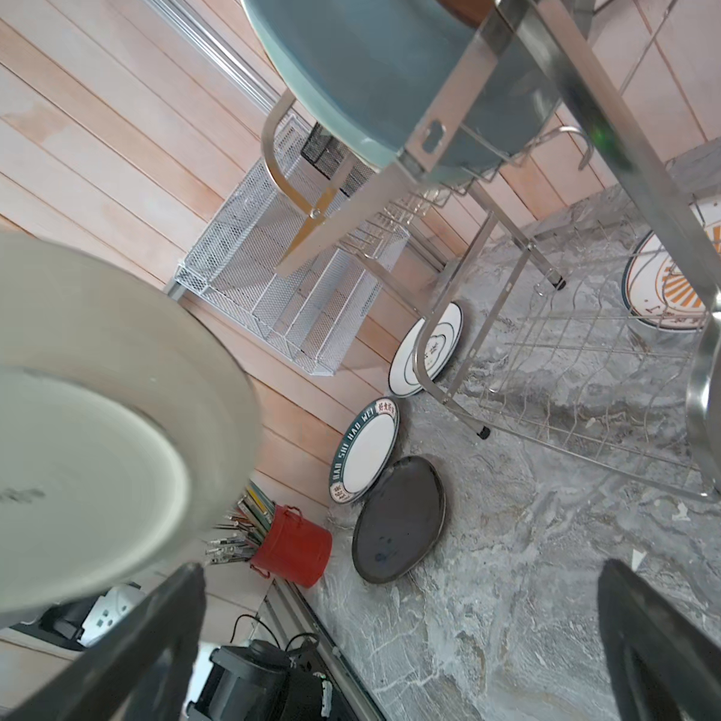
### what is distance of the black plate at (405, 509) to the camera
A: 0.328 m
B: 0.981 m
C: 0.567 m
C

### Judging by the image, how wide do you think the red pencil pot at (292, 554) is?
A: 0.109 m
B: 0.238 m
A

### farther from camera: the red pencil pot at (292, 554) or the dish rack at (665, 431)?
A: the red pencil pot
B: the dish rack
A

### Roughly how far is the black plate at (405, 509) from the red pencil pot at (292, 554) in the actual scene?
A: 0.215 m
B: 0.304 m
A

